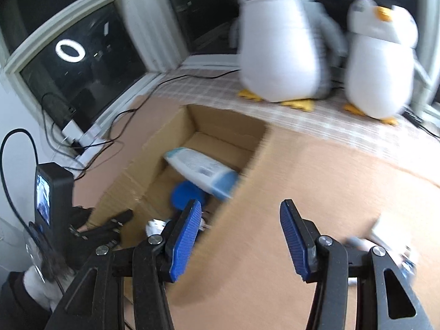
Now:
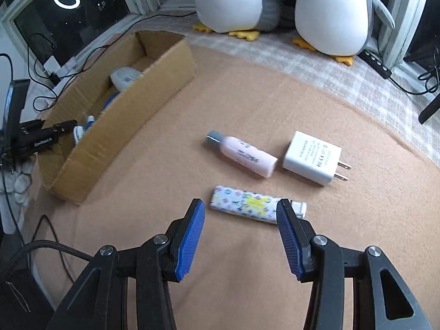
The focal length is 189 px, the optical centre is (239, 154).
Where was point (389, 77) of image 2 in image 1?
[420, 125]
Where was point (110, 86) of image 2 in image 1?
[165, 168]
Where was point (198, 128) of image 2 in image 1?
hidden
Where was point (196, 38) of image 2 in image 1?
[247, 108]
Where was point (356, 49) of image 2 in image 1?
[399, 110]
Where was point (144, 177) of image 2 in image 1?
[257, 274]
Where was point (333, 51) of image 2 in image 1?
[382, 116]
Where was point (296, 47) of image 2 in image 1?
[349, 114]
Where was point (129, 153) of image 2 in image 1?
[228, 252]
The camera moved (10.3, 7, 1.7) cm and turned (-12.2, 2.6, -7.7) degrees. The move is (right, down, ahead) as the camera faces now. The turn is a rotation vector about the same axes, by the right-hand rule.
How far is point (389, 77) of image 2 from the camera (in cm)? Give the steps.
Same point in image 1: (420, 125)
Lens distortion: too large to triangulate
Depth by eye ≈ 22.0 cm
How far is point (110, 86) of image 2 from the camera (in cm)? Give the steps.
Same point in image 1: (165, 168)
Lens distortion: too large to triangulate
Depth by eye ≈ 27.8 cm
